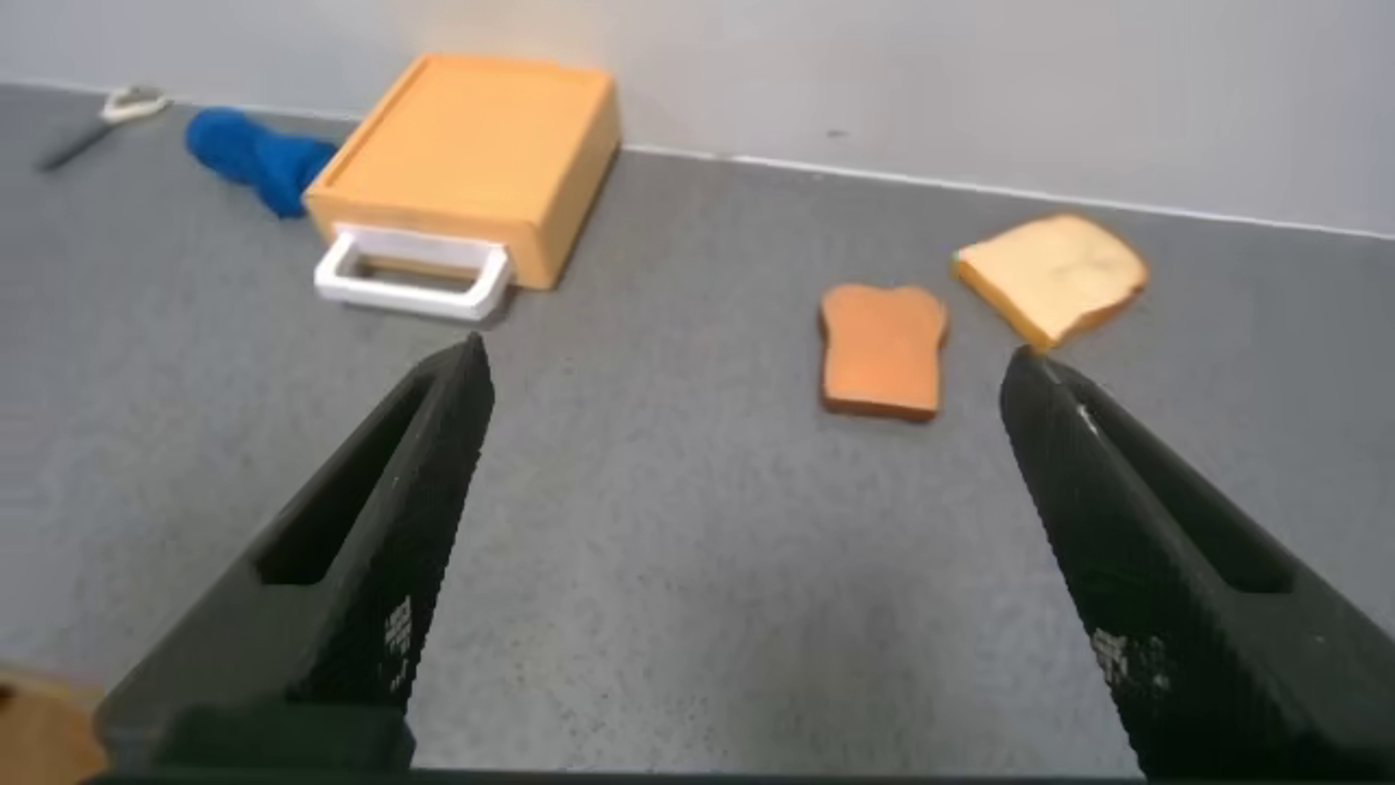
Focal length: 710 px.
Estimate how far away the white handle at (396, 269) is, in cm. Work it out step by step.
True span ≈ 15.1 cm
Edge pixels: (323, 259), (506, 285)
Apparent span = sqrt((506 - 323)^2 + (285 - 259)^2) = 185 px
Distance = focal length * true span / apparent span = 710 * 15.1 / 185 = 58.0 cm
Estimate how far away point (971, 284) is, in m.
0.575
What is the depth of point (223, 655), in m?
0.064
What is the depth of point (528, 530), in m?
0.464
